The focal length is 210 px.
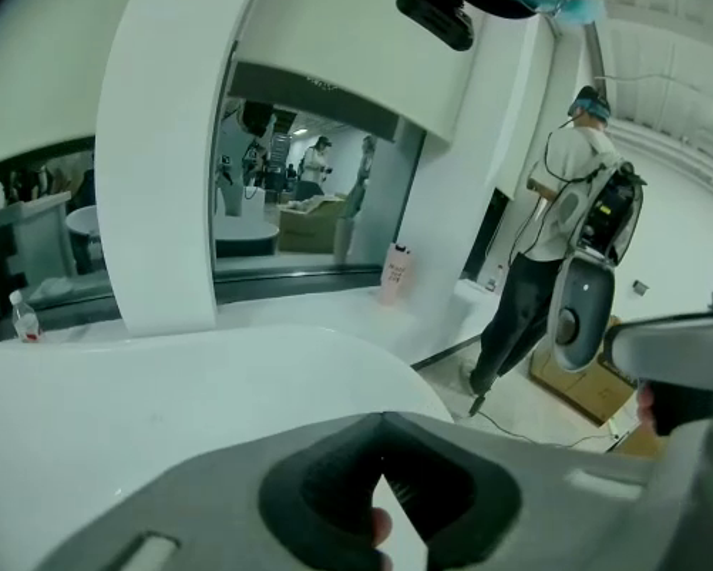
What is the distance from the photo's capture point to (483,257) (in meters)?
1.502

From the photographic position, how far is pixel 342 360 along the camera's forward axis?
51.2 cm

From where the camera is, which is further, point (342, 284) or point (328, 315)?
point (342, 284)

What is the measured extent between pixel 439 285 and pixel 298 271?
2.012ft

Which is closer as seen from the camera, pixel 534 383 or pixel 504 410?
pixel 504 410

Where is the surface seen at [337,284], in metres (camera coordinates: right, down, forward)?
(-0.082, -0.007, 0.959)

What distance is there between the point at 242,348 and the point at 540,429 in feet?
5.094

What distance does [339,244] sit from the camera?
3.857ft

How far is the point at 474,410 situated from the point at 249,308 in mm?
1148

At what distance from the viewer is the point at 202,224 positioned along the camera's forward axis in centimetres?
37.7

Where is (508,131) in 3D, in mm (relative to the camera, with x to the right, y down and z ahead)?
(551, -610, 619)

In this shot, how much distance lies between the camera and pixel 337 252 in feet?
3.921

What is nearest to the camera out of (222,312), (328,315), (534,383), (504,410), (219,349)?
(219,349)

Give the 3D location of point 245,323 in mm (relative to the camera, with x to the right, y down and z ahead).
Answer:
(-340, 111, 624)

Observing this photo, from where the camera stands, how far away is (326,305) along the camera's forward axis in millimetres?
825

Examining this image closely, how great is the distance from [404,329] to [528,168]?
1.447 meters

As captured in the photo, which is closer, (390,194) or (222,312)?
(222,312)

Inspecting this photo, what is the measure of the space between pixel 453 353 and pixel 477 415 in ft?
1.666

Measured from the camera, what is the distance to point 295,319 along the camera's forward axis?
2.308ft

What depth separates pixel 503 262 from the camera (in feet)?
4.500

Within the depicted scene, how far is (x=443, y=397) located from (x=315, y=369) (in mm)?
873

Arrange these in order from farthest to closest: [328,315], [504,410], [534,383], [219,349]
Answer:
[534,383], [504,410], [328,315], [219,349]

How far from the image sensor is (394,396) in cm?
41.9
